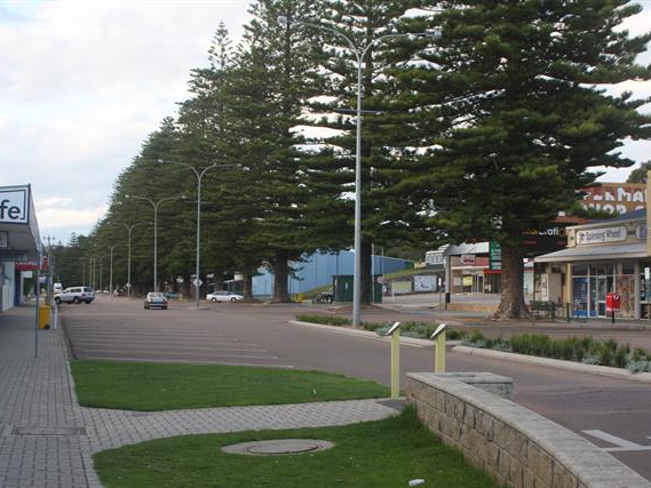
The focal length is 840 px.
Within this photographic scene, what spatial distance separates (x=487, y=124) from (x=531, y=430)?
28878 mm

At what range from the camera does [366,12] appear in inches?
1880

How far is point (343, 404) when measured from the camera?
1194 cm

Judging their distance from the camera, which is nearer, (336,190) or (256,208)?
(336,190)

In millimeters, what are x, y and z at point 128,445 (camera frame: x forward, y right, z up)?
(9106, -2114, -2163)

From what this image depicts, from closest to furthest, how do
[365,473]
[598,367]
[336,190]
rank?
[365,473] → [598,367] → [336,190]

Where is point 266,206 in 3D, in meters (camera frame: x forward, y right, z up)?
(58.56, -4.12, 2.61)

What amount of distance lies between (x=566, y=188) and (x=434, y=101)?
264 inches

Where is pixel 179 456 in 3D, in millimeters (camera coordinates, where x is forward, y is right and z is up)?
(8347, -1443, -2097)

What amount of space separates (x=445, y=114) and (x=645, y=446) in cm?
2947

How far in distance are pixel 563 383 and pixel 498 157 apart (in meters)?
21.6

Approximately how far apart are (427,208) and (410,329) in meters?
17.1

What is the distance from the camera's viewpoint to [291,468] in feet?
24.9

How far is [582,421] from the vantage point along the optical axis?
963 centimetres

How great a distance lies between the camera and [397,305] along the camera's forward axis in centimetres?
6437

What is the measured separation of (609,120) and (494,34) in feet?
19.2

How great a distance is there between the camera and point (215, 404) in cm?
1205

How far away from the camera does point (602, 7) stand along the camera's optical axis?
33766mm

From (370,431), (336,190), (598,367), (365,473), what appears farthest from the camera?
(336,190)

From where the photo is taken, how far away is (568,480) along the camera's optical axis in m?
4.83

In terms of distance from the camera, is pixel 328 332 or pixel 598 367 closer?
pixel 598 367

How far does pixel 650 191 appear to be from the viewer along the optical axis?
35.5 metres

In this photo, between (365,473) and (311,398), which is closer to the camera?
(365,473)
